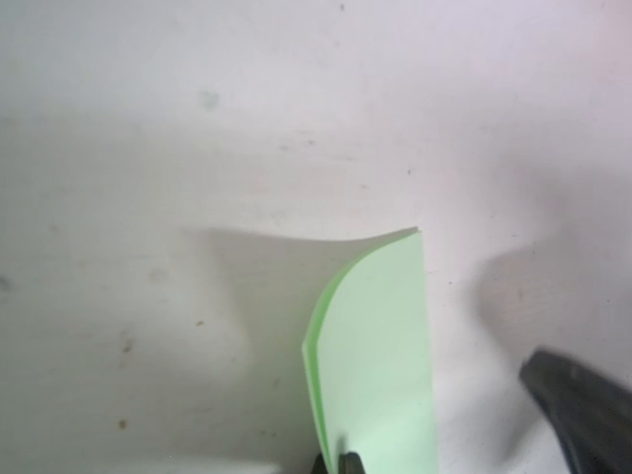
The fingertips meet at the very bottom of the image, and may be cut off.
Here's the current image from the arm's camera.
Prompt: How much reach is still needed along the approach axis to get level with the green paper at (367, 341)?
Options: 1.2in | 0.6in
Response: 0.6in

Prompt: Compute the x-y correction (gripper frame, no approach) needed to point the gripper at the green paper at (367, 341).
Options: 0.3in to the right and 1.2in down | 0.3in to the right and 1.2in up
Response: 0.3in to the right and 1.2in up

